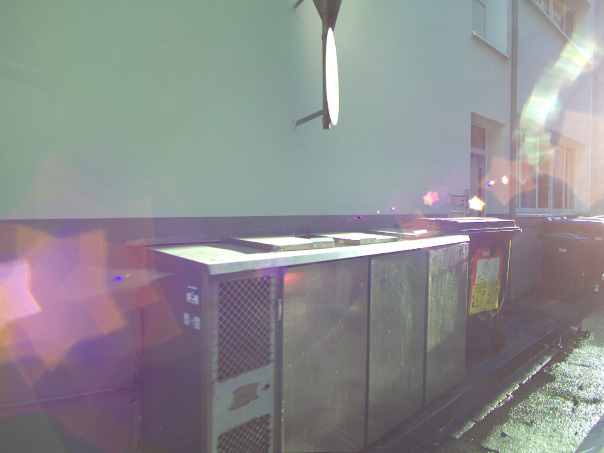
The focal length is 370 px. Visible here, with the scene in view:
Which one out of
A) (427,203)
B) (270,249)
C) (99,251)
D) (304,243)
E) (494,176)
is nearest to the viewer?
(99,251)

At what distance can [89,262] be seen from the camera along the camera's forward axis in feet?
6.93

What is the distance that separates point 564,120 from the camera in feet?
24.4

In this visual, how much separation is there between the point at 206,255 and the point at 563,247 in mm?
5954

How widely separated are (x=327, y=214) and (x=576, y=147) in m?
9.01

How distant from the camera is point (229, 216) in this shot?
8.74ft

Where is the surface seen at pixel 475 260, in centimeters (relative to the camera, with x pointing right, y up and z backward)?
(158, -30, -334)

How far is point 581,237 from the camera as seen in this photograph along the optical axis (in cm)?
568

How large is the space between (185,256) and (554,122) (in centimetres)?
761

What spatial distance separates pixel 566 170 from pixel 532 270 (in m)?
3.48

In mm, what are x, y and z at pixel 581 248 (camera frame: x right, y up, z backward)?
(4404, -339, -5688)

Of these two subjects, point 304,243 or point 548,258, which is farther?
point 548,258

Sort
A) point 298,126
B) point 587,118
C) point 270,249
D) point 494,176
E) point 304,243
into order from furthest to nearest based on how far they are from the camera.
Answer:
point 587,118
point 494,176
point 298,126
point 270,249
point 304,243

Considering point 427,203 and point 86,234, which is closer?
point 86,234

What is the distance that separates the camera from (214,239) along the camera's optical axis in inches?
95.2

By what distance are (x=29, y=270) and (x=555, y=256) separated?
6.95 metres

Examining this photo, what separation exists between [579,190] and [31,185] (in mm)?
10921

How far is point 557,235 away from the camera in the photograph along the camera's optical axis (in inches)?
234

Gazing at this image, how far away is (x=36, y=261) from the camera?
1.97 meters

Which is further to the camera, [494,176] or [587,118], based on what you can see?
[587,118]

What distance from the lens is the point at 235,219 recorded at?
2.69 m

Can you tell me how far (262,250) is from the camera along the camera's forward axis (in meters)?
2.75

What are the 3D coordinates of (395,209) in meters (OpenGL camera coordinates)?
(0.98, 0.17, -3.91)
